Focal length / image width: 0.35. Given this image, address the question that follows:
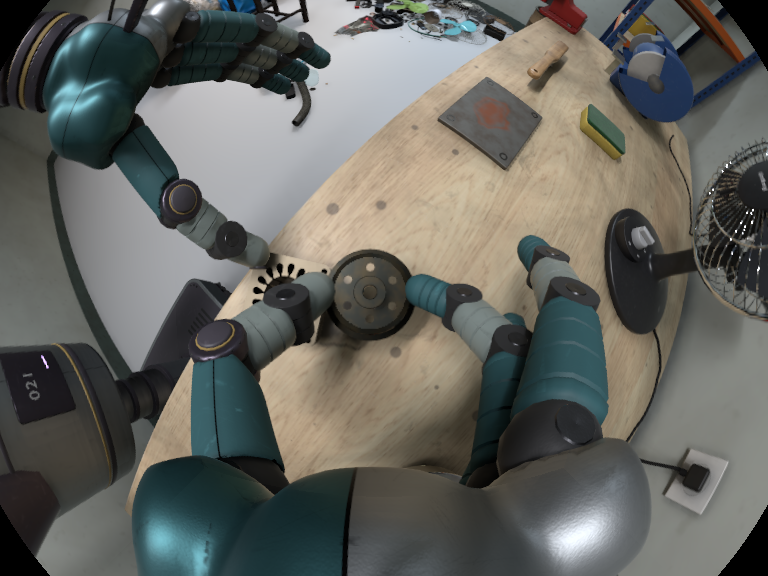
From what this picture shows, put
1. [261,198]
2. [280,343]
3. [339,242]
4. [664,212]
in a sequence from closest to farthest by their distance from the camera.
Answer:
[280,343], [339,242], [664,212], [261,198]

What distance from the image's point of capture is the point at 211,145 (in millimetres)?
1196

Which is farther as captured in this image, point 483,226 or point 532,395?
point 483,226

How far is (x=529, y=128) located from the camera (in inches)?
11.66

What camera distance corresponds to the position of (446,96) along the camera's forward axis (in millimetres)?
301

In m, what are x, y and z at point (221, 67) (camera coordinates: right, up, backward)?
(-0.177, 0.241, -0.179)

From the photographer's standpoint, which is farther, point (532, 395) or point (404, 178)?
point (404, 178)

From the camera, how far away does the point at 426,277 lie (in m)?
0.193

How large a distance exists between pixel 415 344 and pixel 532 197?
0.781ft

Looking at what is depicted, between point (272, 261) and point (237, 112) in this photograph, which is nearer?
point (272, 261)

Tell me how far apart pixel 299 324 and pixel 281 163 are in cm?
133.0

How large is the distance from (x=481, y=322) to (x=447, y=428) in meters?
0.178

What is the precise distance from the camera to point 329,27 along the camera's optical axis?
1.337 m

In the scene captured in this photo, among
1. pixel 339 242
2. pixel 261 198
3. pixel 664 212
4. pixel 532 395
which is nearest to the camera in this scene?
pixel 532 395

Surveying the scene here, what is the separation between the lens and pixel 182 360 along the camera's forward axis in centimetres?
74.2

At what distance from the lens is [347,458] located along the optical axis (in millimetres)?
252

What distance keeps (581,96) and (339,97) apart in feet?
4.445

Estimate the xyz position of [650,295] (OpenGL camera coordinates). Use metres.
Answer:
(0.409, -0.012, -0.261)

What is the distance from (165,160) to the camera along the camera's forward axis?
0.133m

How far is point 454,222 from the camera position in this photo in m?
0.283

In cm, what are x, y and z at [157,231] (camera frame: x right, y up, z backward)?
(-132.4, 33.0, -113.2)

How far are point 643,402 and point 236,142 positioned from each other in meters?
1.912

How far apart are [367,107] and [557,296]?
1.559 meters
